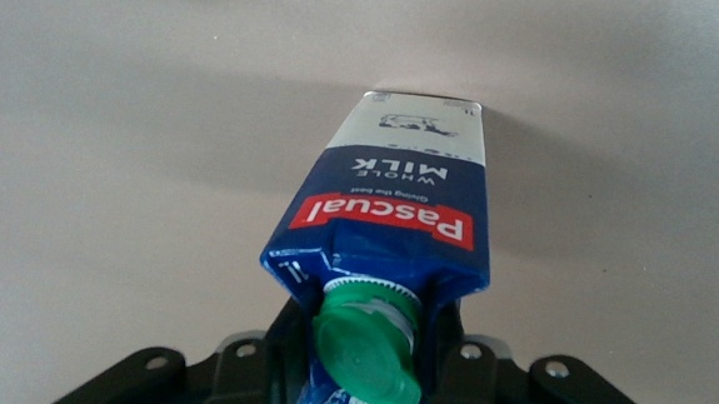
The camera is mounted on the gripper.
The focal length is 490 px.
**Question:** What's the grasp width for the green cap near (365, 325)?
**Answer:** The green cap near (365, 325): about 2.7 cm.

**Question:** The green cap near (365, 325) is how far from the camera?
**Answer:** It's 12.5 cm away.

